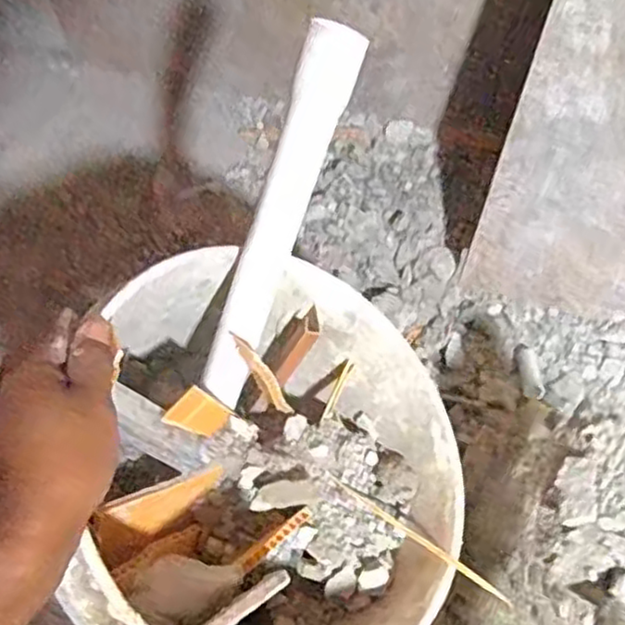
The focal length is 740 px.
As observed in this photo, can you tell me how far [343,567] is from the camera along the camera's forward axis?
0.540m

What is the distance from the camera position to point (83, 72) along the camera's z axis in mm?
1014

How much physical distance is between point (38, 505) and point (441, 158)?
804mm

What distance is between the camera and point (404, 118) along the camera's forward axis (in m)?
1.026

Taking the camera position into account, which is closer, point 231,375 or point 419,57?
point 231,375

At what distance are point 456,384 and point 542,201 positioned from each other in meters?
0.221

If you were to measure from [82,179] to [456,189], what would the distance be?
503 millimetres

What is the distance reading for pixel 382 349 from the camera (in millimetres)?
592

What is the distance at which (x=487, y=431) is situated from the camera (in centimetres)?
78.3

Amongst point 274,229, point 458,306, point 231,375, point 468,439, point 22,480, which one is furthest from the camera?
point 458,306

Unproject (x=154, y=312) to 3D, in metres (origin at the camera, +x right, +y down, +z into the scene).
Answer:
(-0.118, 0.001, 0.552)

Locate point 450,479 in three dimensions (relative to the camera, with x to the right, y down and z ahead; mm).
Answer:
(105, 127, 550)

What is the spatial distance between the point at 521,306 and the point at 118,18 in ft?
2.199

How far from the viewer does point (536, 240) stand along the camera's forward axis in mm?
848

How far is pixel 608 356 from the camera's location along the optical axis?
0.880m

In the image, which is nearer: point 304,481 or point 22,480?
point 22,480

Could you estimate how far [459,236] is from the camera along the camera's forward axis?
3.215 ft

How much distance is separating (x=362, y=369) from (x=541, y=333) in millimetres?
370

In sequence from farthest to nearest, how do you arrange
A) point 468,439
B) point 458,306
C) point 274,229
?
point 458,306
point 468,439
point 274,229

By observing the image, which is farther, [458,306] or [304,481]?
[458,306]

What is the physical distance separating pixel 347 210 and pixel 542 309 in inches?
10.70

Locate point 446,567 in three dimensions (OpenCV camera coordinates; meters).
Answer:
(0.096, 0.181, 0.509)

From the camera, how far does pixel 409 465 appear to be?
22.91 inches
